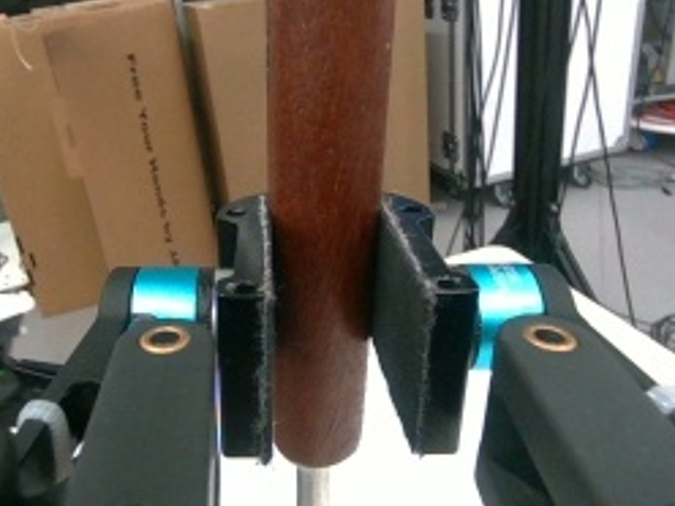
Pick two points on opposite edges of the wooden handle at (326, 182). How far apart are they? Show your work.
Physical size ≈ 1.7 cm
Edges: (270, 182), (379, 182)
Size in pixels = 379 − 270 = 109 px
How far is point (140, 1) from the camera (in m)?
1.632
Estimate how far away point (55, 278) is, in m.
1.946
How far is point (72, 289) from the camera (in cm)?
196.8
